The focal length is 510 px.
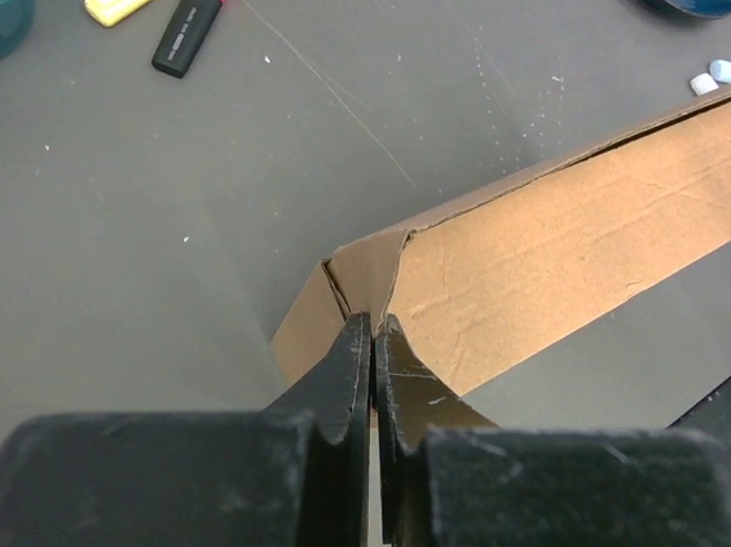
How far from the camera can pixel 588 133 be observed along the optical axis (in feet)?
1.530

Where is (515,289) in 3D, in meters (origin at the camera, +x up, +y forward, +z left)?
(-0.006, 0.183, -0.054)

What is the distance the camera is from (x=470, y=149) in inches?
16.63

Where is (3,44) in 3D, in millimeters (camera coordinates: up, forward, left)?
(148, 323, 235)

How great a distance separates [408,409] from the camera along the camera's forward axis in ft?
0.264

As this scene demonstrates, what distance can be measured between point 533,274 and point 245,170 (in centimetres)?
24.1

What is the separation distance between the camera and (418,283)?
17.3 cm

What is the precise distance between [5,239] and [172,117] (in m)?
0.132

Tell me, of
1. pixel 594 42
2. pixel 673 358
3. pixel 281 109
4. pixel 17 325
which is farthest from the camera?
pixel 594 42

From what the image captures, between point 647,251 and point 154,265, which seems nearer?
point 647,251

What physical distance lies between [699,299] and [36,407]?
0.519 meters

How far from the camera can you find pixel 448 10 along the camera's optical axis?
0.458m

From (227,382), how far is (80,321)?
0.311 ft

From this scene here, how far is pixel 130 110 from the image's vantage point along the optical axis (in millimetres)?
348

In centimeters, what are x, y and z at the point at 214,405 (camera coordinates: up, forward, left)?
(-8.1, 31.5, 9.3)

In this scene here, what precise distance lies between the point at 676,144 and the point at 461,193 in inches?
7.47

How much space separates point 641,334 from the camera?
1.385 ft

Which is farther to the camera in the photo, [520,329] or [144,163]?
[144,163]

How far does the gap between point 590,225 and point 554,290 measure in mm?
37

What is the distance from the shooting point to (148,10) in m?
0.372

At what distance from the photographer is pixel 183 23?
1.188ft

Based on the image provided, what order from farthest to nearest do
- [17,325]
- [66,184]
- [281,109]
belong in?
[281,109]
[66,184]
[17,325]
